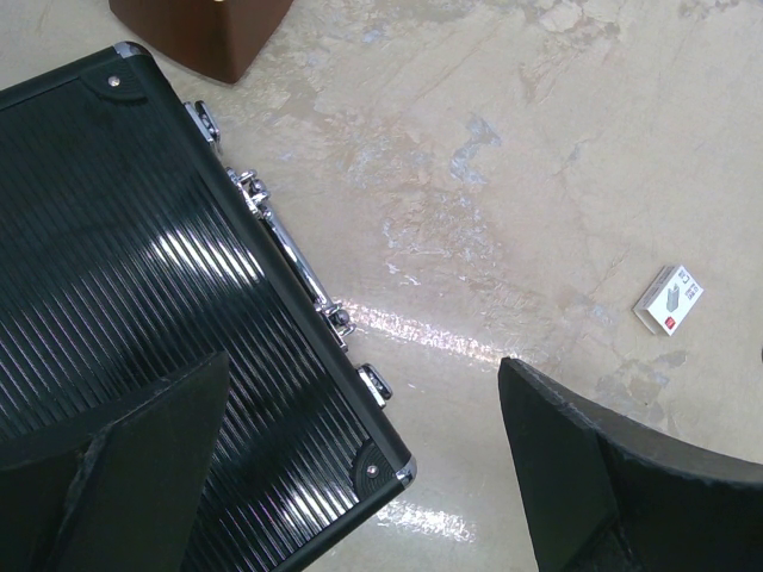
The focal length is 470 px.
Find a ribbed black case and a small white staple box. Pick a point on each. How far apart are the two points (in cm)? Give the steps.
Ribbed black case: at (141, 268), depth ≈ 23.9 cm
Small white staple box: at (665, 303), depth ≈ 36.7 cm
Gap in the image plane ≈ 34.9 cm
Depth gap = 36.7 − 23.9 = 12.8 cm
Distance = √(gap in the image plane² + depth gap²) = √(34.9² + 12.8²) = 37.2 cm
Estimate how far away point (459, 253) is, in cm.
34.7
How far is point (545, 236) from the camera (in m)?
0.37
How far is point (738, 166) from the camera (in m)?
0.42
